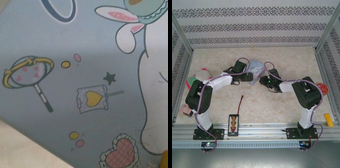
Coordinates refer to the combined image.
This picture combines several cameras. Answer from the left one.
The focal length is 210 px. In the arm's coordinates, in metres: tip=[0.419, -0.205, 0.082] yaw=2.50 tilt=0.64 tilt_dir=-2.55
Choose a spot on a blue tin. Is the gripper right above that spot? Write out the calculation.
Blue tin: at (65, 62)
Going straight down, the gripper lands at: (58, 159)
Gap right in the picture ≈ 0.000 m
Gap up in the picture ≈ 0.042 m
Picture right, in the arm's axes = (cos(yaw), sin(yaw)) = (cos(2.50), sin(2.50)) = (-0.801, 0.598)
Picture up, in the arm's axes = (-sin(yaw), cos(yaw)) = (-0.598, -0.801)
Move = gap right × picture right + gap up × picture up = 0.000 × (-0.801, 0.598) + 0.042 × (-0.598, -0.801) = (-0.025, -0.034) m
Goal = tip + move = (0.419, -0.205) + (-0.025, -0.034) = (0.394, -0.239) m
Length of the move = √((-0.025)² + (-0.034)²) = 0.042 m
Lined up (within 0.02 m)? 0.042 ≥ 0.02, so no
